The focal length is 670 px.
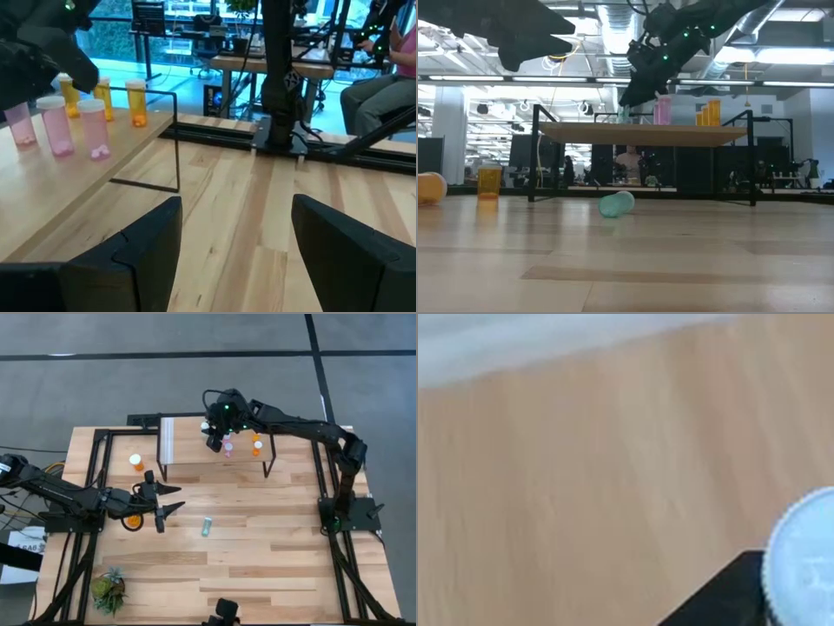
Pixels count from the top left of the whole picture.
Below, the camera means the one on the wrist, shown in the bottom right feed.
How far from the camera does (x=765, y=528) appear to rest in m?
0.174

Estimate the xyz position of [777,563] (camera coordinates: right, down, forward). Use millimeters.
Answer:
(20, 12, 86)

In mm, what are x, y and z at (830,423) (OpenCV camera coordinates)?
(60, -13, 187)

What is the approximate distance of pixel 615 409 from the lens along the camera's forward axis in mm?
198

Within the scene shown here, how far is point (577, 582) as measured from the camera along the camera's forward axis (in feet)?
0.570

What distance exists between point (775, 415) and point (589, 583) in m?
0.071

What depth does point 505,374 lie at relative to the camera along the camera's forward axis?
20.9 cm

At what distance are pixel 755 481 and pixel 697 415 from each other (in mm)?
27

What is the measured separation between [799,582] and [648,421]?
0.115 meters

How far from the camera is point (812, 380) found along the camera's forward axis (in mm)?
195

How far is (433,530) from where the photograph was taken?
0.611ft

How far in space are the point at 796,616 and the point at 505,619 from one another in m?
0.104

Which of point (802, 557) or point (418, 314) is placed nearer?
point (802, 557)

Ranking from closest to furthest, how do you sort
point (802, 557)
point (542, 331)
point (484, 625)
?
point (802, 557)
point (484, 625)
point (542, 331)

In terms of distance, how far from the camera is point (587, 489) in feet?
0.611

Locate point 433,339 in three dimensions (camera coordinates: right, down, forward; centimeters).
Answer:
(-5.6, -3.9, 21.8)

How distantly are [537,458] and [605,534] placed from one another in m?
0.031

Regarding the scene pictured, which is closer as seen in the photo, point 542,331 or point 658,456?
point 658,456

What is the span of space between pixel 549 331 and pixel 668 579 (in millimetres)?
90

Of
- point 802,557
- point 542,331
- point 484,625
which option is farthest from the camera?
point 542,331

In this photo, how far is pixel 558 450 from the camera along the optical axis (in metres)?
0.194

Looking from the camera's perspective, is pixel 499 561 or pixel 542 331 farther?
pixel 542 331

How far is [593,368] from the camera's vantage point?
0.207 meters
